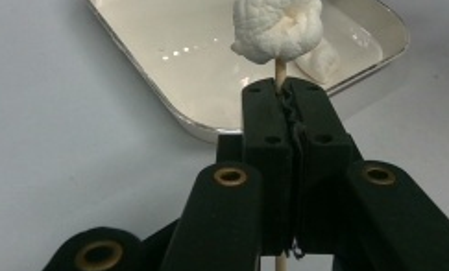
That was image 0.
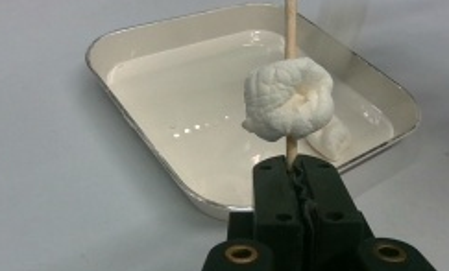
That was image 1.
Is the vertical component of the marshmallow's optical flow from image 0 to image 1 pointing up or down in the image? down
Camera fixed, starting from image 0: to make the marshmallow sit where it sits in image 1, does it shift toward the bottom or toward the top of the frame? toward the bottom
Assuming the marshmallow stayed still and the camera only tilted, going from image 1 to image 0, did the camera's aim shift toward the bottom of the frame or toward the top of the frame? toward the bottom of the frame
